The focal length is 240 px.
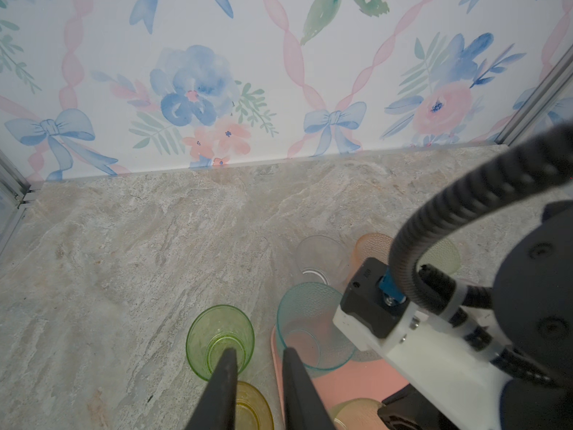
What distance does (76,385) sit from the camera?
27.5 centimetres

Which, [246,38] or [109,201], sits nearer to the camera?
[246,38]

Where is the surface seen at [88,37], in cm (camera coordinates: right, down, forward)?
(-30.5, -25.5, 35.2)

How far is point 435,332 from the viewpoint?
140mm

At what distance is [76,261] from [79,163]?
0.227 m

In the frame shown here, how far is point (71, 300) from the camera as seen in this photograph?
33.3cm

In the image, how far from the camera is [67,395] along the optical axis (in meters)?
0.268

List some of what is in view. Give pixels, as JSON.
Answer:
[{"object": "green glass", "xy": [219, 338]}, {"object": "orange glass", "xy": [371, 245]}]

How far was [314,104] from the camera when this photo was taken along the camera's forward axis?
0.535 meters

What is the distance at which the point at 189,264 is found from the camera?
0.391 metres

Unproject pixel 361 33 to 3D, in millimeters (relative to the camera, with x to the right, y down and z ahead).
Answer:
(133, -305, 463)

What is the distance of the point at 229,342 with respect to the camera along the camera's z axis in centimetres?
32.7

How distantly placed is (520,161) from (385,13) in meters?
0.522

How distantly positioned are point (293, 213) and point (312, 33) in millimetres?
298

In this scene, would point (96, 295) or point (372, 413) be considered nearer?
point (372, 413)

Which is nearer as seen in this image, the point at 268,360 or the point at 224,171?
the point at 268,360

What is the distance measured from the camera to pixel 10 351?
0.284 m

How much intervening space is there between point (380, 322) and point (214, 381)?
0.344 feet
